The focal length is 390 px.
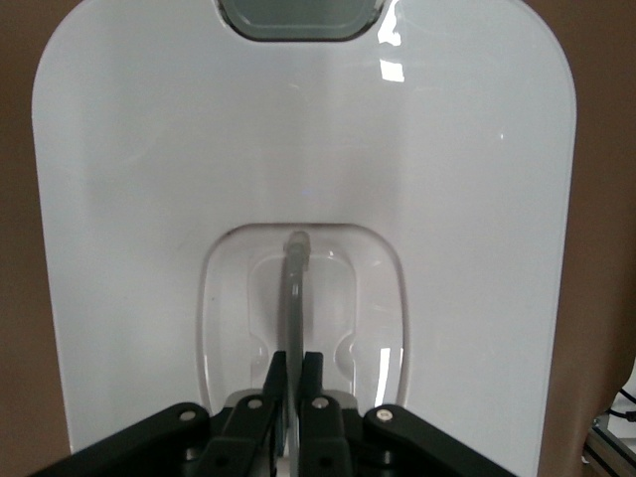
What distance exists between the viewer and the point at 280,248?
0.579ft

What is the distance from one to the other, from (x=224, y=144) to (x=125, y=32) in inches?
2.33

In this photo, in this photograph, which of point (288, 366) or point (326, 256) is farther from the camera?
point (326, 256)

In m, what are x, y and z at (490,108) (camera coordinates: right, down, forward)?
(0.073, -0.058, 0.165)

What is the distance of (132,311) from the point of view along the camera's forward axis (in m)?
0.18

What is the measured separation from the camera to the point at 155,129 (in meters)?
0.17

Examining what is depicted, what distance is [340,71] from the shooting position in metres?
0.16

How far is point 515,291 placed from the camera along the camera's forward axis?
0.590 feet

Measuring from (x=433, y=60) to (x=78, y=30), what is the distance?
14.6 cm

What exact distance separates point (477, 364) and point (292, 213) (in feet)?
0.38

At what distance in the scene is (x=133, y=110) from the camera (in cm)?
16.4

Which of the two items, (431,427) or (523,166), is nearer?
(431,427)

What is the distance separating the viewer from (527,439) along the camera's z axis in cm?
19.9

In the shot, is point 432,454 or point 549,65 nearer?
point 432,454

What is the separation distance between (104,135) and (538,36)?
0.624 feet

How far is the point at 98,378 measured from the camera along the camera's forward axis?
0.18 m

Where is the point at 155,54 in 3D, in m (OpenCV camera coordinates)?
(-0.069, -0.079, 0.160)
